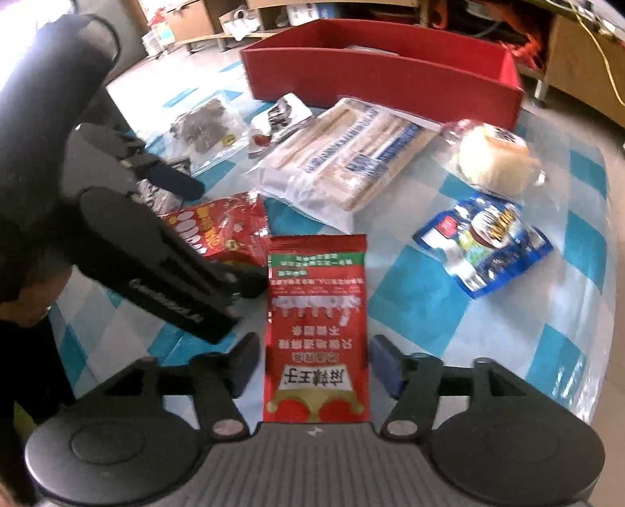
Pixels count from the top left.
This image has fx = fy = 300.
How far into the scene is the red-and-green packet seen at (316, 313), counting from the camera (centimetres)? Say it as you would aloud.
Fifteen centimetres
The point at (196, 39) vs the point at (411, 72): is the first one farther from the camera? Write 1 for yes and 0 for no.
1
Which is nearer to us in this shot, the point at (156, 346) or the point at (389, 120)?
The point at (156, 346)
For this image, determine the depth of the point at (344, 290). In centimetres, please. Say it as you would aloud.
Fifteen centimetres
